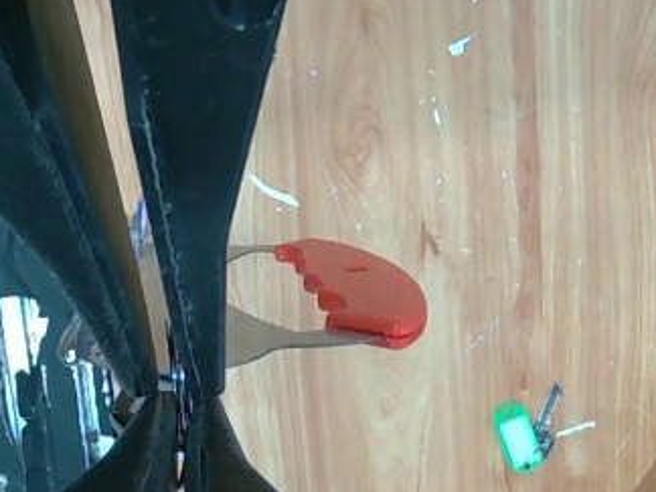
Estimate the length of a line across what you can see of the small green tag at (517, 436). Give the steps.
Real size ≈ 4.5 cm
Edges: (508, 404), (528, 470)
Size in pixels = √((528 - 508)² + (470 - 404)²) = 69 px
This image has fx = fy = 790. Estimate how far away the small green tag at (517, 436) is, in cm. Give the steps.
Distance from the camera = focal length × real size / size in pixels = 790 × 4.5 / 69 = 51.5 cm
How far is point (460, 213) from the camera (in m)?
0.481
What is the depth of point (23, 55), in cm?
8.0
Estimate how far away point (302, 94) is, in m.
0.467
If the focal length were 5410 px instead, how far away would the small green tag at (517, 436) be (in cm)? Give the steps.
Distance from the camera = focal length × real size / size in pixels = 5410 × 4.5 / 69 = 352.8 cm
